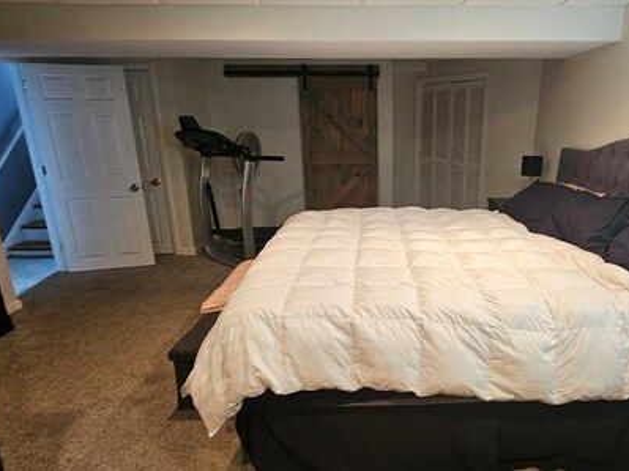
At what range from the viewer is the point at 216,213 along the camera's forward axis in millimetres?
4985

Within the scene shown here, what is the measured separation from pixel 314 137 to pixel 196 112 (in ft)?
4.52

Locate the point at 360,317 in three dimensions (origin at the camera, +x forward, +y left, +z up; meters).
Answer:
(1.52, -0.18, -0.30)

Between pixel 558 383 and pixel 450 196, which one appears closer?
pixel 558 383

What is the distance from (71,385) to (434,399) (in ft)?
6.76

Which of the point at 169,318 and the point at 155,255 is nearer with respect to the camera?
the point at 169,318

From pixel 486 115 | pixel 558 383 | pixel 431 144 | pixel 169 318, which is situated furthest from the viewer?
pixel 431 144

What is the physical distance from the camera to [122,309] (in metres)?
3.52

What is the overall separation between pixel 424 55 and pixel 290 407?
2858 millimetres

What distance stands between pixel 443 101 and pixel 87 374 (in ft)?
14.2

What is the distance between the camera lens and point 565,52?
287 centimetres

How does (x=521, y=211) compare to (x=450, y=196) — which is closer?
(x=521, y=211)

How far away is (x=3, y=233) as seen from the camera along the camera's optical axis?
5.17 metres

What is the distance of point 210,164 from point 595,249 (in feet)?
13.3

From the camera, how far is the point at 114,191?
14.3ft

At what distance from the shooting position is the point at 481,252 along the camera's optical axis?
2.03 meters

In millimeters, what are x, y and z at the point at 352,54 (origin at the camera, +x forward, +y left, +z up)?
(3301, -321, 1444)

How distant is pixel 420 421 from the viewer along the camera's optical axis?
61.3 inches

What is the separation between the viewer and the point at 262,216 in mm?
5617

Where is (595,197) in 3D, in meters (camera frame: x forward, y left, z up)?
(2.14, -1.61, 0.22)

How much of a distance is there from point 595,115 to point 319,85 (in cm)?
327

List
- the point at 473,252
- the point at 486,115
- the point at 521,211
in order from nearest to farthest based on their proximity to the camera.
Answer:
the point at 473,252 → the point at 521,211 → the point at 486,115

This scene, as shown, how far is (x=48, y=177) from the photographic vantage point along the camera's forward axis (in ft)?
14.0
